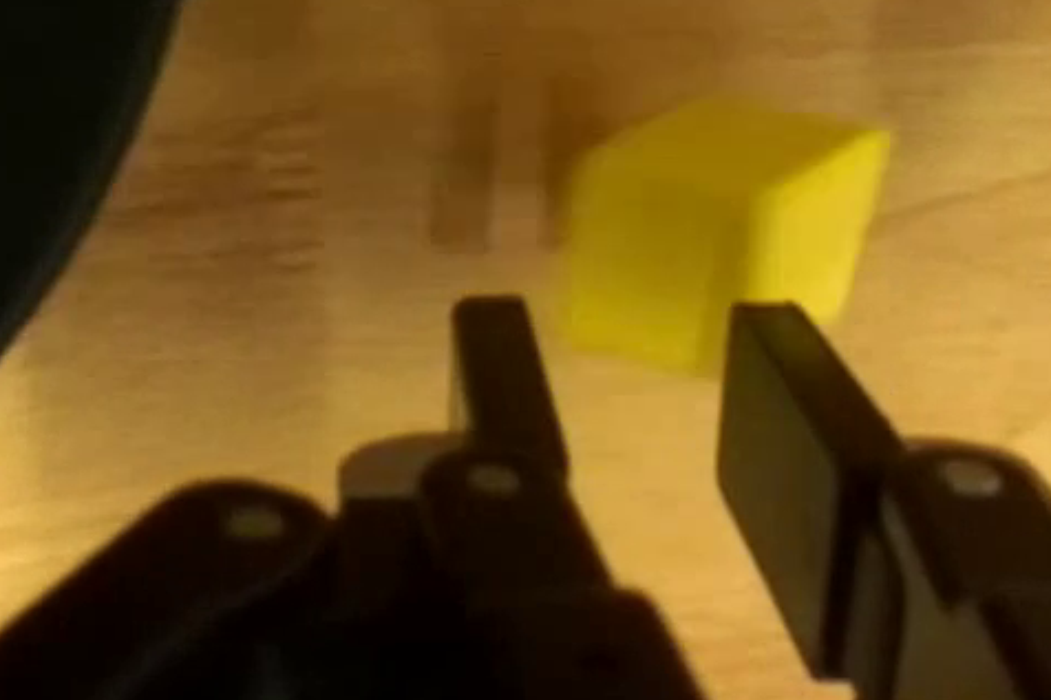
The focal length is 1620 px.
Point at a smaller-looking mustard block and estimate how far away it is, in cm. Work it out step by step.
Location: (727, 197)
Opposite edges: (569, 205), (854, 265)
Size in pixels = sqrt((854 - 569)**2 + (265 - 205)**2) = 291 px
Physical size ~ 3.3 cm
Depth = focal length * physical size / size in pixels = 1620 * 3.3 / 291 = 18.4 cm
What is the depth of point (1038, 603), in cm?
10.4
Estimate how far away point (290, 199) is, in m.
0.195
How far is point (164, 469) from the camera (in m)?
0.210
